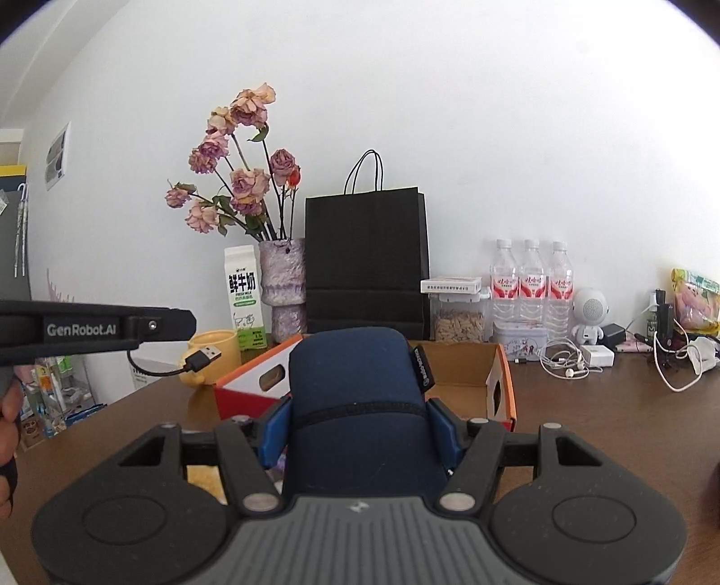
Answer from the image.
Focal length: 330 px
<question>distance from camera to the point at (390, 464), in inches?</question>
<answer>~4.0 inches</answer>
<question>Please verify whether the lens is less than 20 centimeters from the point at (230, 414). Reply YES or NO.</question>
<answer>NO</answer>
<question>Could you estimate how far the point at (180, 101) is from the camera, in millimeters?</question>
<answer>~836 millimeters</answer>
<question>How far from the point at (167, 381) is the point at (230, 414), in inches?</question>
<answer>~11.4 inches</answer>
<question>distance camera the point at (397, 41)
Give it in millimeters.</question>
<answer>~607 millimeters</answer>
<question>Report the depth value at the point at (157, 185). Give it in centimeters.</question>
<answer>~93.7 centimeters</answer>
